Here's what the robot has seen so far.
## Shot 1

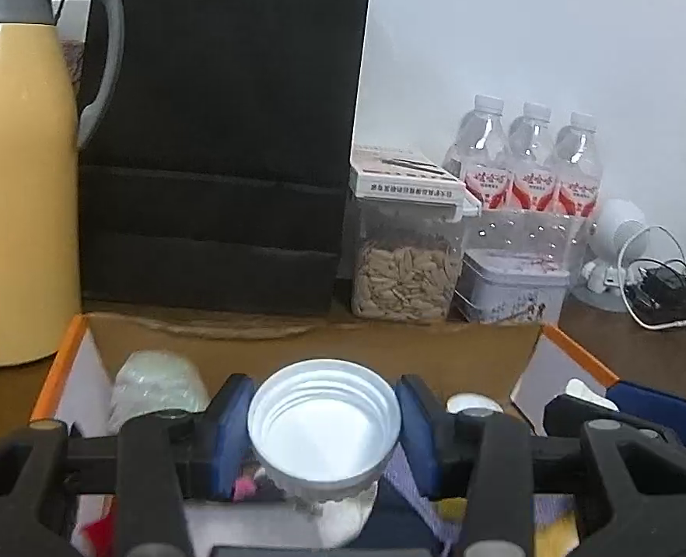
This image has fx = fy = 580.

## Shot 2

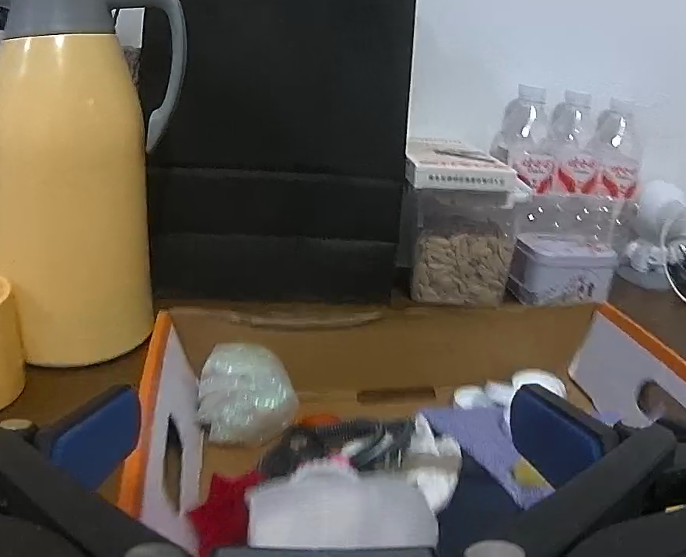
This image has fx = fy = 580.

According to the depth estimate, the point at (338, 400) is 41 cm from the camera.
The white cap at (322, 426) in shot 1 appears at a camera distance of 13 cm.
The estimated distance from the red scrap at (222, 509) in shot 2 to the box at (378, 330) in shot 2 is 17 cm.
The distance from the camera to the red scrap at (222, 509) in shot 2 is 27 cm.
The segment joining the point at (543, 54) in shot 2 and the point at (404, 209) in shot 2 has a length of 27 cm.
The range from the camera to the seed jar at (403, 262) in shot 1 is 54 cm.
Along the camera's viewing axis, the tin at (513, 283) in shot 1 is 56 cm out.
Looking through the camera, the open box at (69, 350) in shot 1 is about 29 cm away.
